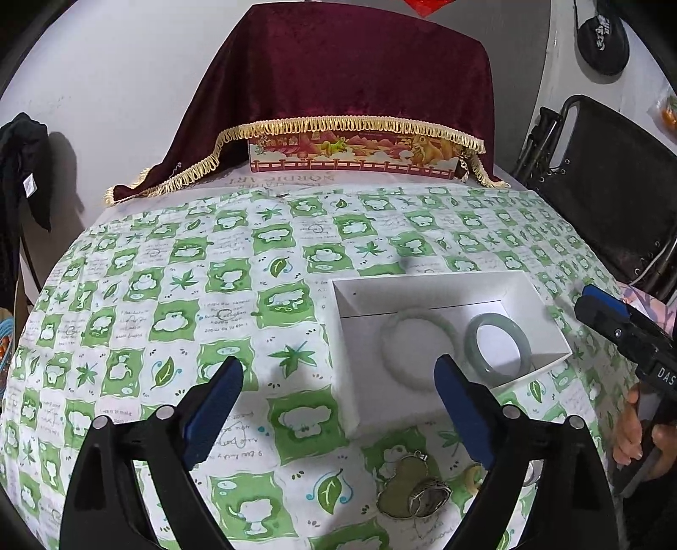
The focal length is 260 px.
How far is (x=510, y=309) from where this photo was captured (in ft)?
0.715

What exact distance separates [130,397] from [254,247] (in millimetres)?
182

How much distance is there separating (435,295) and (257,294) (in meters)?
0.145

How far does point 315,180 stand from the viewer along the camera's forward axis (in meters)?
0.394

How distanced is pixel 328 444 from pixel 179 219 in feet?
1.006

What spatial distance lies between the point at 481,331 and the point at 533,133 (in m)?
0.784

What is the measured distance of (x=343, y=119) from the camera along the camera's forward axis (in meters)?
0.352

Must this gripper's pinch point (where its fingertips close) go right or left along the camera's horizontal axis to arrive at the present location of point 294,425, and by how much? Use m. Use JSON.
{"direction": "left", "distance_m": 0.027}

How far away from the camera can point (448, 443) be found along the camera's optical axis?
0.140 meters

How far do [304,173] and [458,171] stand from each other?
0.313 metres

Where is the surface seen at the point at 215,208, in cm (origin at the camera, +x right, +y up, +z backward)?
(-16.1, 10.2, -29.8)

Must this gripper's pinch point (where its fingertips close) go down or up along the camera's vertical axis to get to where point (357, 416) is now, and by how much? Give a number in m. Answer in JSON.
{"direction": "down", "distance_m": 0.026}

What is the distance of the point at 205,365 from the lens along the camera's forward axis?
0.521 ft

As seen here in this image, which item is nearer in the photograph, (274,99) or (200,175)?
(274,99)

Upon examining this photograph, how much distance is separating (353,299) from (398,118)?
1.151 feet

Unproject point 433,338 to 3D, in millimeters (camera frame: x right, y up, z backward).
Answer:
(75, -40, -195)

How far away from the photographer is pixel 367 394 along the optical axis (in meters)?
0.163

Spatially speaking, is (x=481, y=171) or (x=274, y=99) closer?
(x=274, y=99)

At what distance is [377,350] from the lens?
0.604ft

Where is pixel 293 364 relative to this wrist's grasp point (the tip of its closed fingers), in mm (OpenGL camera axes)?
(-31, -17, -39)

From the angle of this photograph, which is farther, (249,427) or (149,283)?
(149,283)

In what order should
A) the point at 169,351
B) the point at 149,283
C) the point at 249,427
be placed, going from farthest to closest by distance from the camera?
the point at 149,283
the point at 169,351
the point at 249,427

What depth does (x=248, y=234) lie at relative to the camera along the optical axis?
0.264 m

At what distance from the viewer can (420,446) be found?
13.9 centimetres

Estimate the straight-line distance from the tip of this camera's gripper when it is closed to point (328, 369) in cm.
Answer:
4.6

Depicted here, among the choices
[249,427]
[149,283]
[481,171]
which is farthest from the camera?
[481,171]

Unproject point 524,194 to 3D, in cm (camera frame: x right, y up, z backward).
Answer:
(43.6, 21.9, -47.0)
